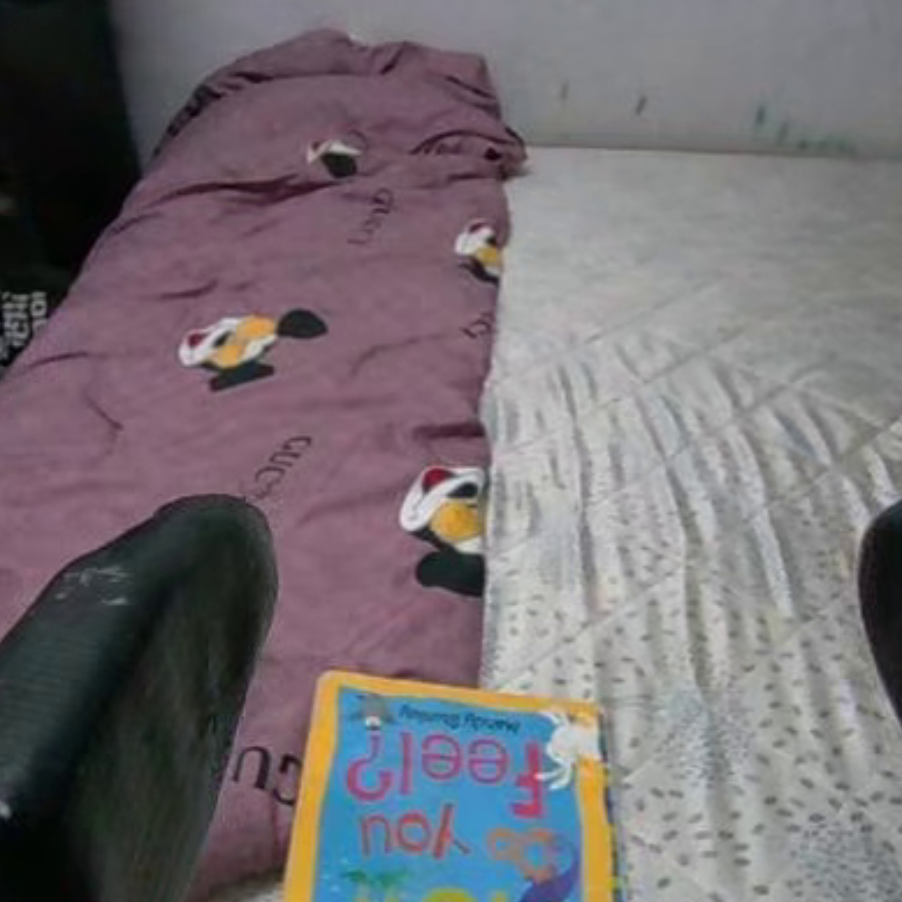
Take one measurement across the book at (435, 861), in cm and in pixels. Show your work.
Real span ≈ 16.5 cm
Edge pixels: (288, 858), (617, 866)
Span in pixels = √((617 - 288)² + (866 - 858)²) = 329 px
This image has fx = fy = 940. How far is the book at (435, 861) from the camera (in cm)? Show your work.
Depth = focal length · real span / span in pixels = 940 · 16.5 / 329 = 47.1 cm
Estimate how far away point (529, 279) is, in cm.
106.1
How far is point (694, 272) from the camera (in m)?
1.086
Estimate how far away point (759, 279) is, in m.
1.079
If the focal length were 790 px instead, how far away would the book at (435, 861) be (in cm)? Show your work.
Depth = focal length · real span / span in pixels = 790 · 16.5 / 329 = 39.6 cm
